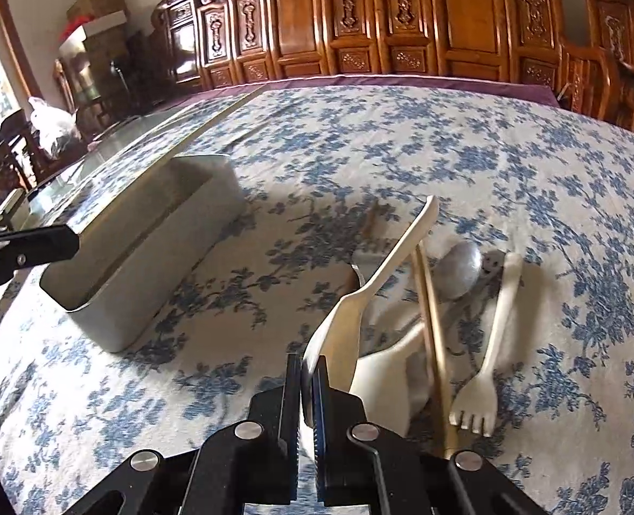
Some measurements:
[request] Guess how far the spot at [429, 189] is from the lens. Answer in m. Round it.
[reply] 0.30 m
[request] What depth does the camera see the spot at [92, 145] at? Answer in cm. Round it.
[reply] 138 cm
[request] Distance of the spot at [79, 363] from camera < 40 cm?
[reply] Yes
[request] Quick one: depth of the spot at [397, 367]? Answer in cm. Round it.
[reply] 16 cm
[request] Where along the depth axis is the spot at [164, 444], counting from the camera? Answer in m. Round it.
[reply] 0.16 m
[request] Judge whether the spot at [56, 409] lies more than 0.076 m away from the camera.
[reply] Yes
